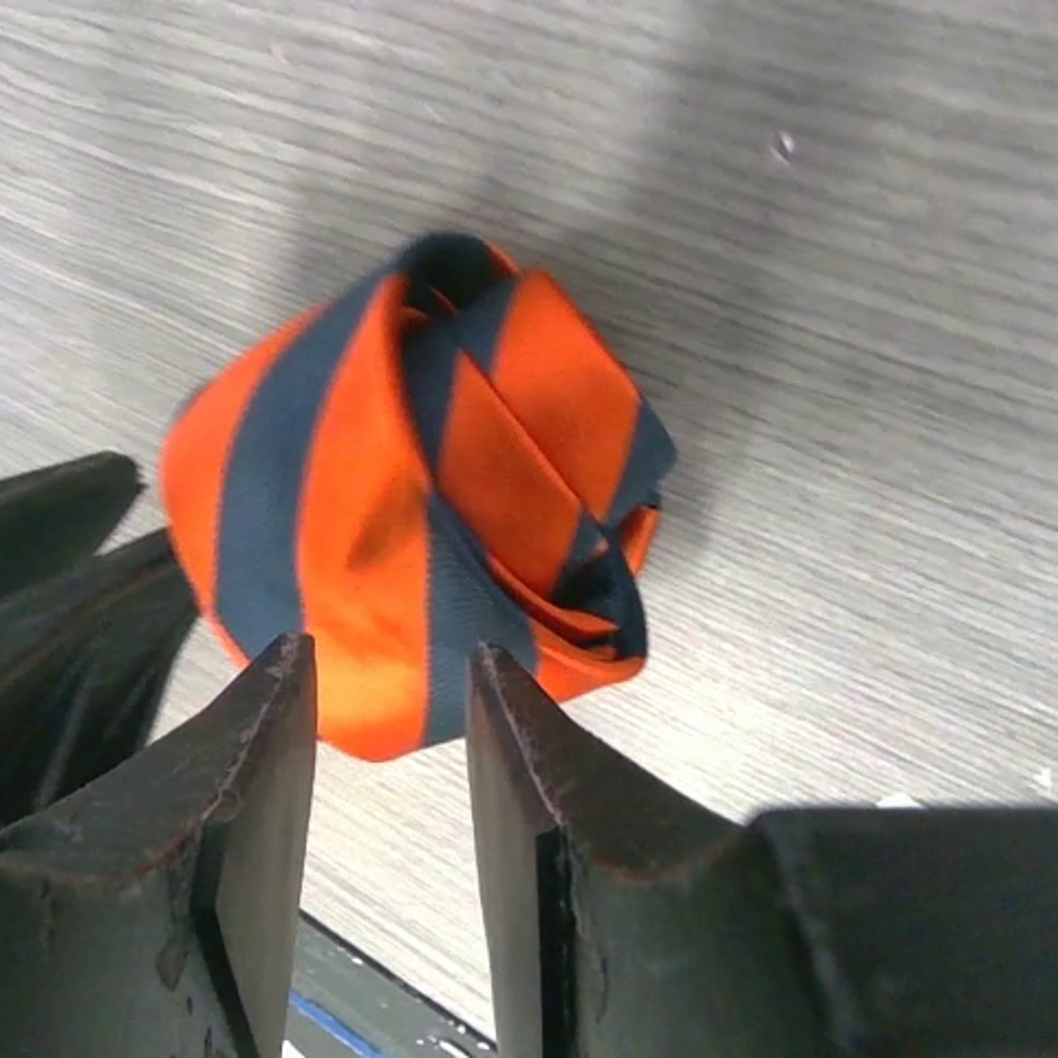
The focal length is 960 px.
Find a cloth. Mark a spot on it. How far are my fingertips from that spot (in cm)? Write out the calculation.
Where the fingertips would meet: at (387, 657), depth ≈ 14.9 cm
Cloth: at (415, 463), depth ≈ 14.1 cm
Forward = object depth − fingertip depth = 14.1 − 14.9 = -0.8 cm
Right of the fingertips ≈ 0.4 cm
Down from the fingertips ≈ -2.9 cm
Distance = √(forward² + right² + down²) = √((-0.8)² + 0.4² + (-2.9)²) = 3.0 cm
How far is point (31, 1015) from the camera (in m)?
0.04
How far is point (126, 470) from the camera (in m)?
0.21
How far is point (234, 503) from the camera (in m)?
0.16
